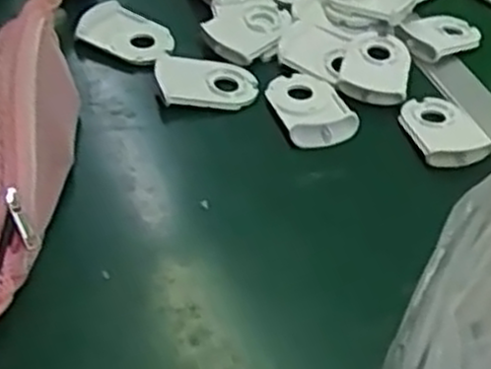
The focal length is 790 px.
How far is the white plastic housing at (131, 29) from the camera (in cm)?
68.8
